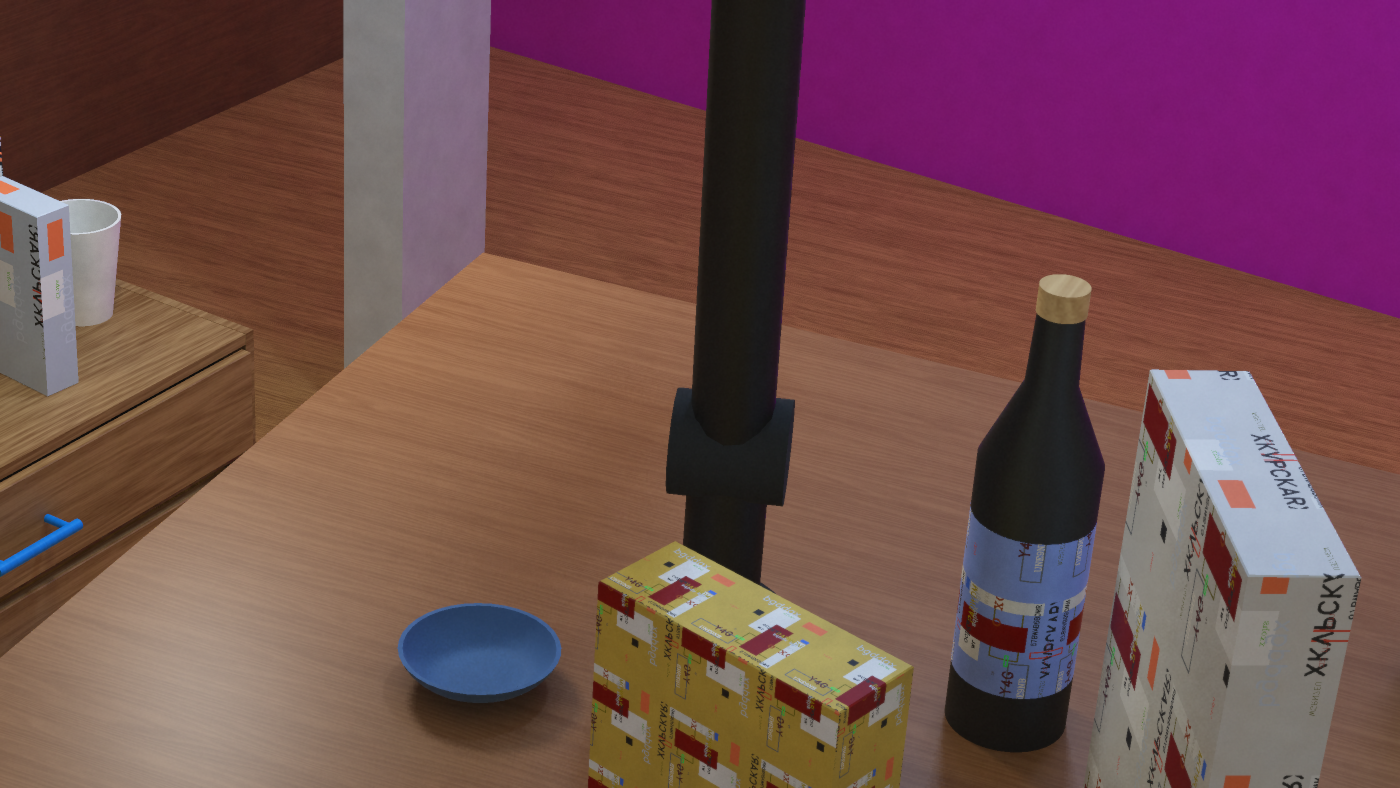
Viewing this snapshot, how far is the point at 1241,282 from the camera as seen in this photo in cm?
439.7

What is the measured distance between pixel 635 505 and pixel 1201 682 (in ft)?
1.984

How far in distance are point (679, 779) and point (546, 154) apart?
10.900 ft

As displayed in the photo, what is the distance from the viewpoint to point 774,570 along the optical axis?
71.95 inches

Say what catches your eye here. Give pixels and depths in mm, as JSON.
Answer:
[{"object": "bowl", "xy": [479, 652], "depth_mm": 1713}]

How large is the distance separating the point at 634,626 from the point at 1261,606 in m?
0.322

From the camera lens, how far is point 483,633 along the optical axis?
172.4cm

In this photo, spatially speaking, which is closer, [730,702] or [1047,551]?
[730,702]

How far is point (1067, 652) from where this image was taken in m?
1.639

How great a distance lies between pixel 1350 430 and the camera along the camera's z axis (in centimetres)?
397.5

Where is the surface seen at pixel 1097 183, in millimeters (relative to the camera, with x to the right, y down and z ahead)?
(664, -352, 4517)

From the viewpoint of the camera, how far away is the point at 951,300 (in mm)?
4273

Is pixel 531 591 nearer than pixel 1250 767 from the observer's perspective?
No

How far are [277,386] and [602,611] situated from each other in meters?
2.537

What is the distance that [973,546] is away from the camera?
1.618 metres

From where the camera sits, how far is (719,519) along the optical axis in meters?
1.663

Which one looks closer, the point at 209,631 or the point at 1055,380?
the point at 1055,380

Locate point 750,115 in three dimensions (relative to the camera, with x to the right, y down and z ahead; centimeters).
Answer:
(2.8, -15.3, 149.0)
